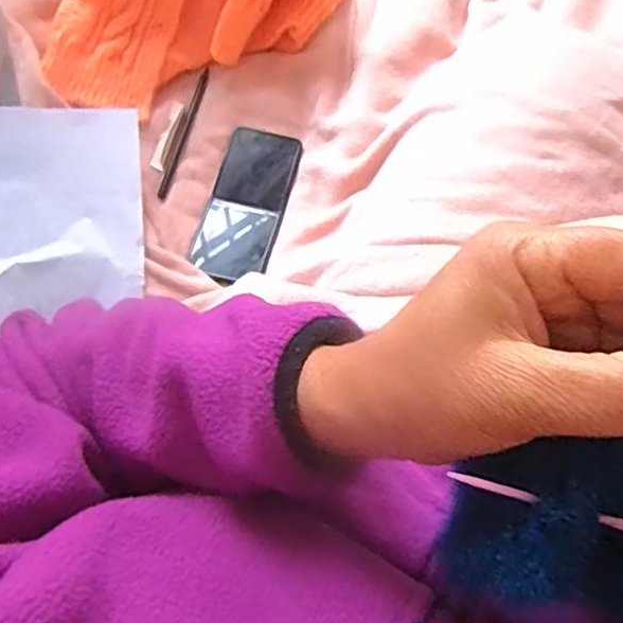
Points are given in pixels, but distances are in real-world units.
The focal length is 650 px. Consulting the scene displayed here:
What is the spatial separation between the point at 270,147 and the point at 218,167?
0.179ft

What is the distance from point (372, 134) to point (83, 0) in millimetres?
299

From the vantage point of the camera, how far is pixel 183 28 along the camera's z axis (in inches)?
25.37

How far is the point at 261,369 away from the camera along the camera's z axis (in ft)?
0.740

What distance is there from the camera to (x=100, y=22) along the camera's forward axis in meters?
0.621

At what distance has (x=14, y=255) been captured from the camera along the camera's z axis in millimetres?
551

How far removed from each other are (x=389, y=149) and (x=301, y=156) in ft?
0.339

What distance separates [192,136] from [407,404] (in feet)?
1.691

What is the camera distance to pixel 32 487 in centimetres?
24.2

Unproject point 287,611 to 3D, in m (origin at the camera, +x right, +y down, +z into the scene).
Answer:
(-0.007, 0.100, 0.220)

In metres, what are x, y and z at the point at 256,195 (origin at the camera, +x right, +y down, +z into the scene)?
(-0.052, -0.115, 0.637)

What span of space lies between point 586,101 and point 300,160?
0.264 metres

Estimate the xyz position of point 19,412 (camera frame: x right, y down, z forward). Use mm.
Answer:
(-118, 41, 271)

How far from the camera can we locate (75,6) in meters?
0.610

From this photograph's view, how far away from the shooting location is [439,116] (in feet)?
1.794

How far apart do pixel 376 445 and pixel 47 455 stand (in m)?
0.134

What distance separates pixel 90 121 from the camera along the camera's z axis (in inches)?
23.10

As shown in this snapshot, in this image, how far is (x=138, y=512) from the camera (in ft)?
0.822
